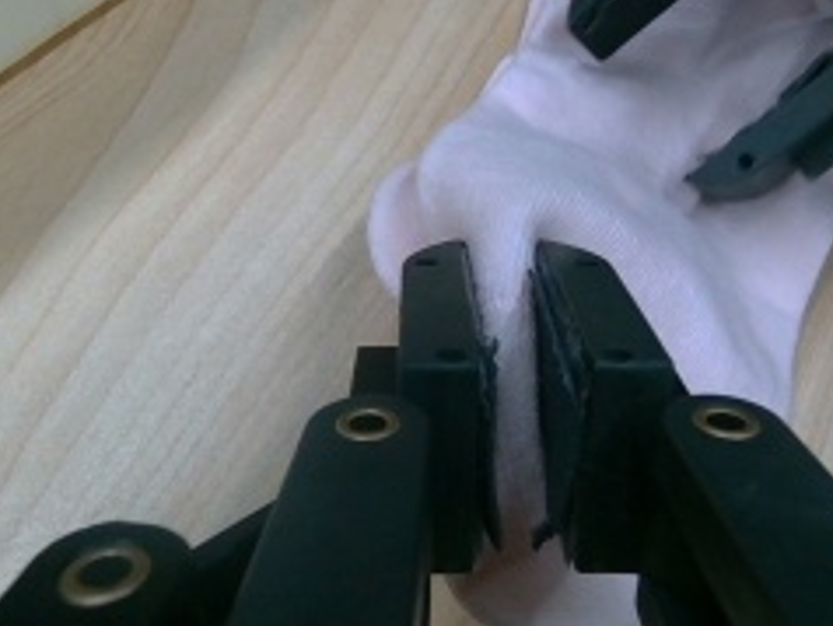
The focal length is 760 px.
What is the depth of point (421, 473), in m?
0.067
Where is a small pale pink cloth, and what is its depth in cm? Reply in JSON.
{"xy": [572, 152], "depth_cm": 16.0}
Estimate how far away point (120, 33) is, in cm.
18.1
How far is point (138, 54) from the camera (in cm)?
17.9
